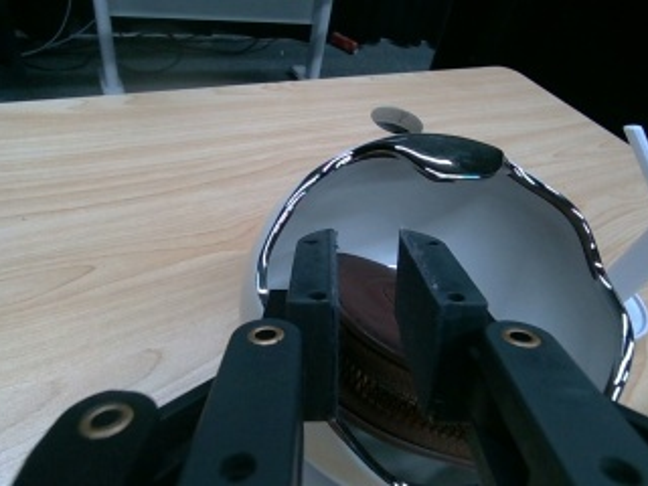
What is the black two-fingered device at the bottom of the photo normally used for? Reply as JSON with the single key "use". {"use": "gripping and picking up objects"}
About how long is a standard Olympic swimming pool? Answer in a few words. 50 metres
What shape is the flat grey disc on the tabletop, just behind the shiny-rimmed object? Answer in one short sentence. It is round.
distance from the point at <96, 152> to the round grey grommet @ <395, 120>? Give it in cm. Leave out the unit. 25.0
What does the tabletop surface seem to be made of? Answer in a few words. Wood or wood-look laminate
